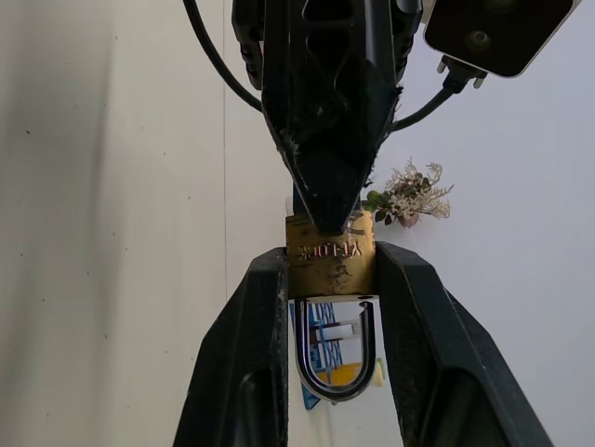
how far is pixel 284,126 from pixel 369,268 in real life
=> 42 mm
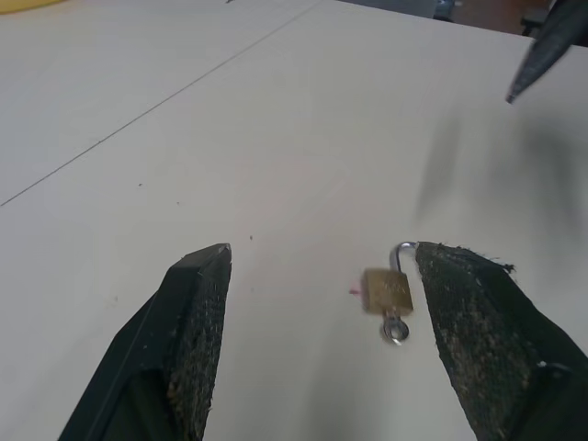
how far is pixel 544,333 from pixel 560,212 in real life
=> 231 mm
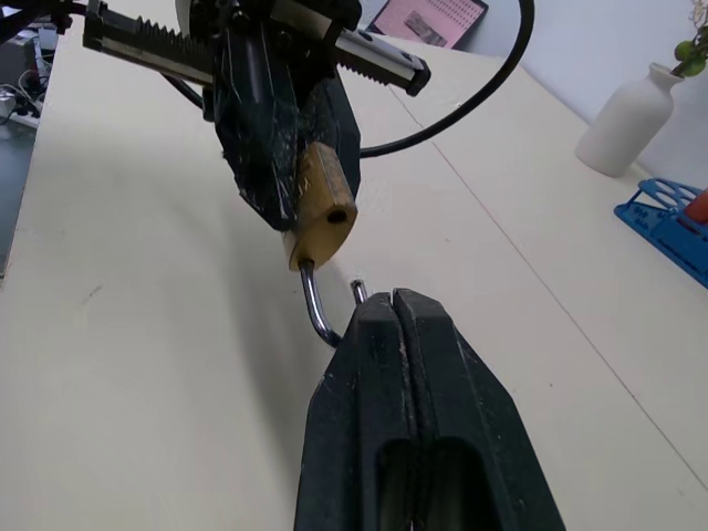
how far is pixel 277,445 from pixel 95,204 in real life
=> 195 mm
